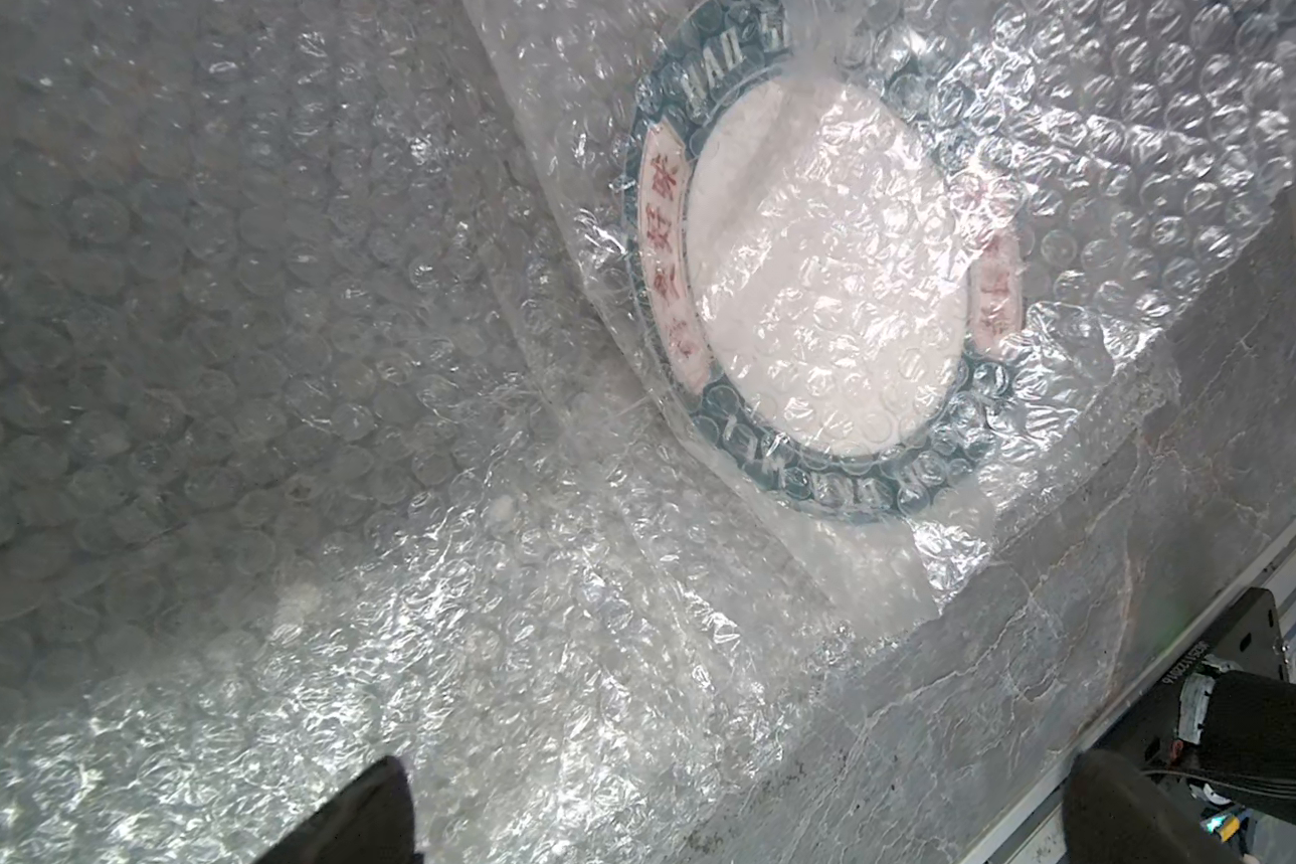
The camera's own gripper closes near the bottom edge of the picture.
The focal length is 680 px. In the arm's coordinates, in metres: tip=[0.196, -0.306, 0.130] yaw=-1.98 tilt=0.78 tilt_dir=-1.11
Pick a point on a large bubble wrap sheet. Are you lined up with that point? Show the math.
Large bubble wrap sheet: at (269, 482)
Going straight down, the gripper lands at: (533, 663)
Error right in the picture: about -0.063 m
Error up in the picture: about 0.047 m
Picture right, in the arm's axes = (cos(yaw), sin(yaw)) = (cos(-1.98), sin(-1.98)) = (-0.398, -0.917)
Picture up, in the arm's axes = (-sin(yaw), cos(yaw)) = (0.917, -0.398)
Move = error right * picture right + error up * picture up = -0.063 * (-0.398, -0.917) + 0.047 * (0.917, -0.398) = (0.068, 0.039) m
Goal = tip + move = (0.196, -0.306) + (0.068, 0.039) = (0.264, -0.267) m
Length of the move = sqrt(0.068^2 + 0.039^2) = 0.078 m
Lined up (within 0.02 m)? 0.078 >= 0.02, so no
